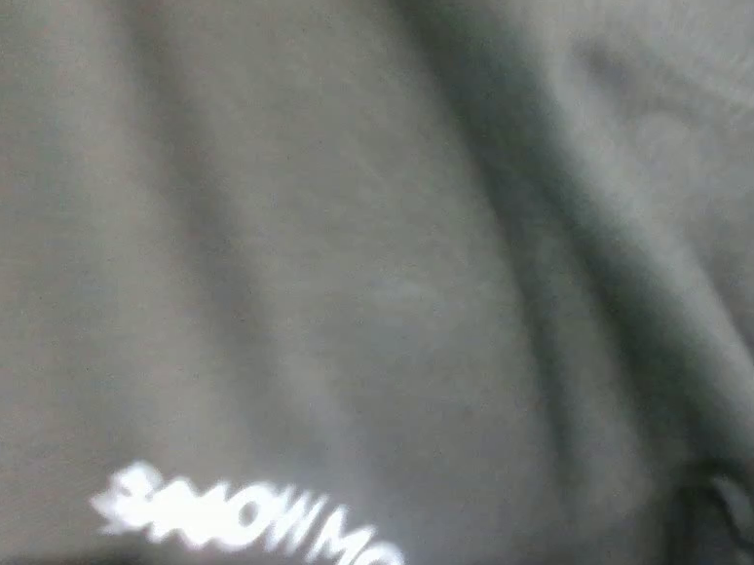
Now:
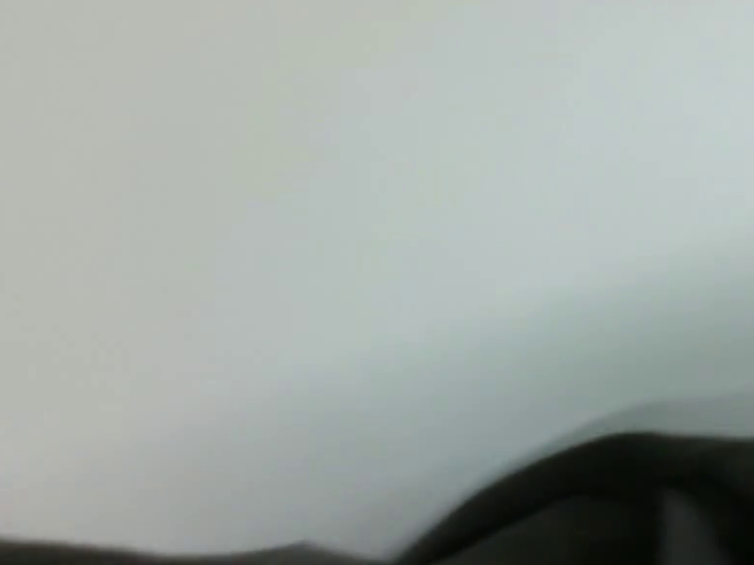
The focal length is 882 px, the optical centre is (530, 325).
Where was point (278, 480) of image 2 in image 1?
out of view
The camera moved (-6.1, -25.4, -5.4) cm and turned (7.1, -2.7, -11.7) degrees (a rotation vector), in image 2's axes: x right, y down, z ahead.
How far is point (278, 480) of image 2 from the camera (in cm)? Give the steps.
Match in image 1: out of view, so can't triangulate
Depth by eye ~ 17.7 cm
